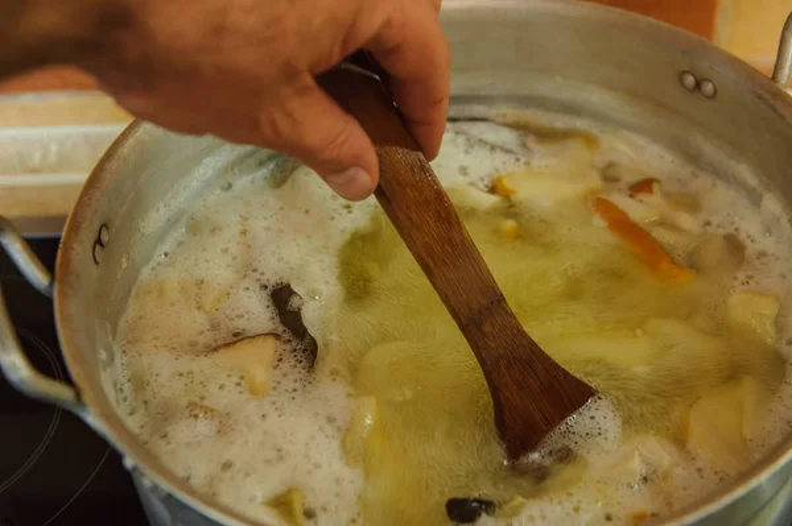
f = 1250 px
The real-world width of the pale vegetable chunk at column 726, row 423 is close to 33mm.
The real-world width of the orange carrot slice at column 642, row 243 is close to 14mm.
The estimated distance from the wooden spoon at column 457, row 268 to the dark mushroom slice at column 295, row 321 is 117mm.
The longest measurement of the dark mushroom slice at column 295, row 321 is around 48mm.
Of the orange carrot slice at column 642, row 243 and the pale vegetable chunk at column 726, row 423, the one you would call bigger is the orange carrot slice.
The straight-line distance between the pale vegetable chunk at column 726, row 423 and the orange carrot slice at column 642, row 243 is 132mm.
